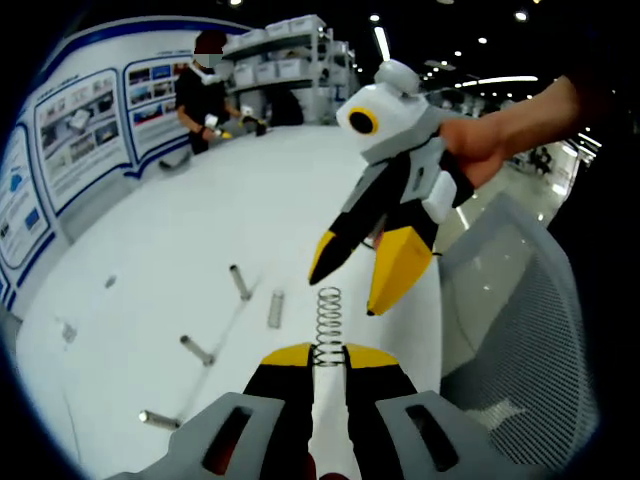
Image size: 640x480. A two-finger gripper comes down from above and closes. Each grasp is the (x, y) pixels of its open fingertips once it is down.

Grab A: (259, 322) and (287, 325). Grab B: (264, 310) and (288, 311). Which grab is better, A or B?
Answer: B

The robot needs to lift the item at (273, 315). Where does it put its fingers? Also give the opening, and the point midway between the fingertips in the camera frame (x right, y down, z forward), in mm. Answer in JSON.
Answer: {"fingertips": [[263, 307], [289, 309]], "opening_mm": 35, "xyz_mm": [-60, 82, 259]}

